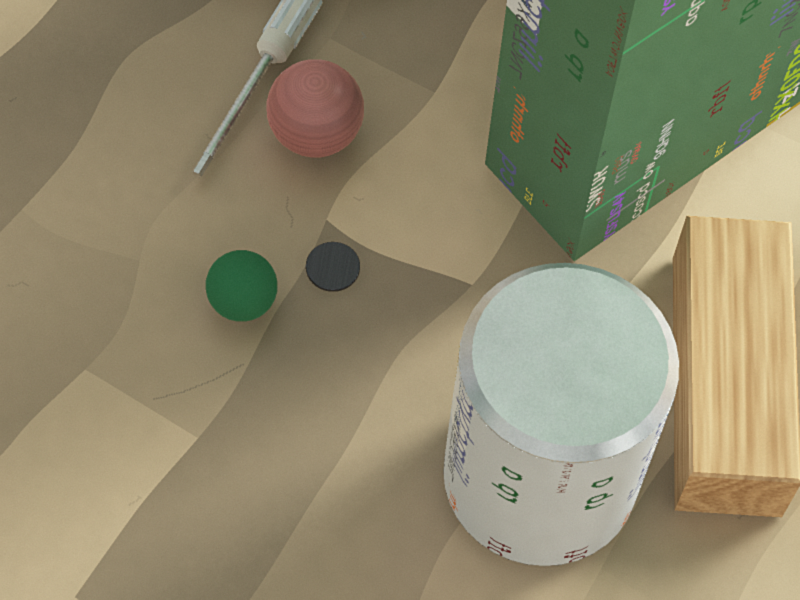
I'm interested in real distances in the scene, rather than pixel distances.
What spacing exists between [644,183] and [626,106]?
0.08m

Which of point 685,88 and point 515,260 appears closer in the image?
point 685,88

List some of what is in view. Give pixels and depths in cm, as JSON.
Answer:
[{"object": "can", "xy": [556, 411], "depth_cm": 66.0}, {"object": "ball", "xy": [315, 108], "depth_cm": 79.6}]

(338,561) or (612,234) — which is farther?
(612,234)

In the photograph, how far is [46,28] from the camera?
0.85 m

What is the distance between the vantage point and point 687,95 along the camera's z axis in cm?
74.9

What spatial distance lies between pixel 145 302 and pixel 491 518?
172mm

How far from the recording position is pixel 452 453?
72.3 cm

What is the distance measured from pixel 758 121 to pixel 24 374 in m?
0.32

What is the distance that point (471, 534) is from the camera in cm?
75.0

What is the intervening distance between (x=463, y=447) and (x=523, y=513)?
3.2cm

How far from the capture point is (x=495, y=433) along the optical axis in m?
0.66

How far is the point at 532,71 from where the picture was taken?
742 millimetres

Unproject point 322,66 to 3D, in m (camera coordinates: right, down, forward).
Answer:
(-0.031, -0.094, 0.804)

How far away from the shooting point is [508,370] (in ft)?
2.19

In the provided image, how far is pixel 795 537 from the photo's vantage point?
760 mm

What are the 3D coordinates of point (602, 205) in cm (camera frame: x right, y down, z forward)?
(7.9, -3.7, 78.0)

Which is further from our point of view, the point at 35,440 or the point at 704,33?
the point at 35,440
